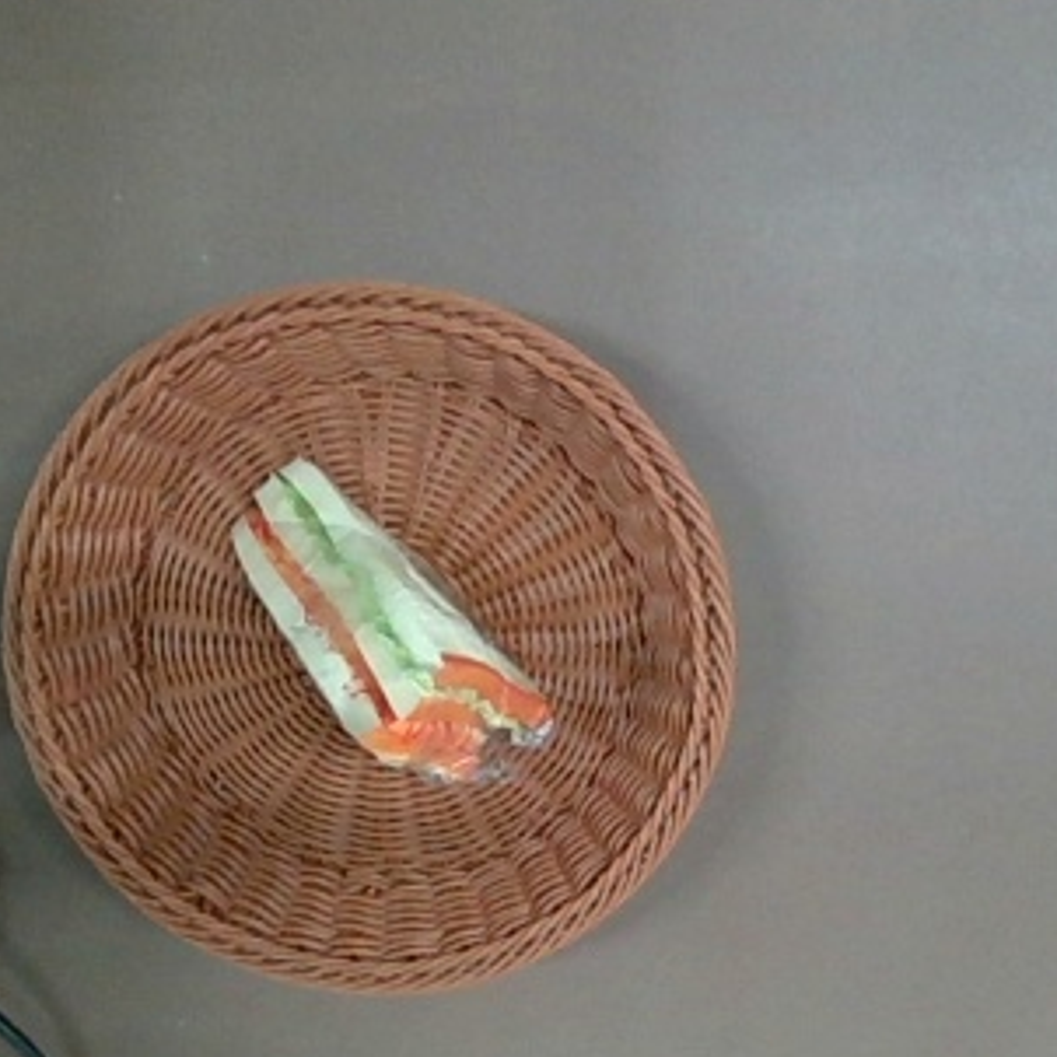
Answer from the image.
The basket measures 29.9 cm across.
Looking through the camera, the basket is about 58.4 cm away.
